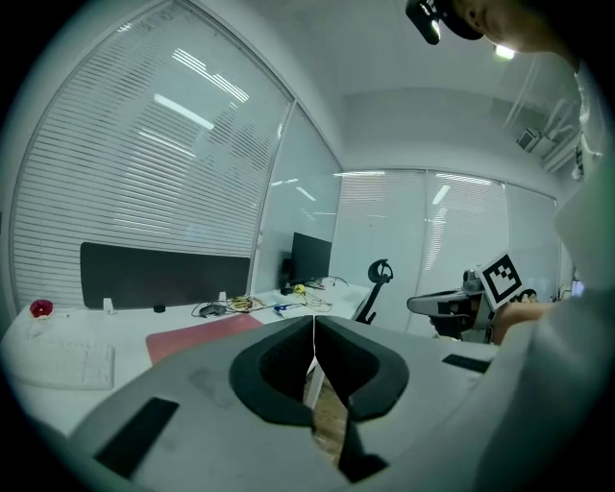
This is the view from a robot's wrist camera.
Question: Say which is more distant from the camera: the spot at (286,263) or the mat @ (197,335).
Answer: the spot at (286,263)

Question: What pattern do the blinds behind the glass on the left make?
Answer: Stripes

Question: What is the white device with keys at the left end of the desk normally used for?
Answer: Typing on a computer

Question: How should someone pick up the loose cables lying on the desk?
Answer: Gently, without yanking or tangling them

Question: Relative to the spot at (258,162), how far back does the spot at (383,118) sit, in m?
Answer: 0.880 metres

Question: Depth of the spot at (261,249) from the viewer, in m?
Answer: 0.933 metres

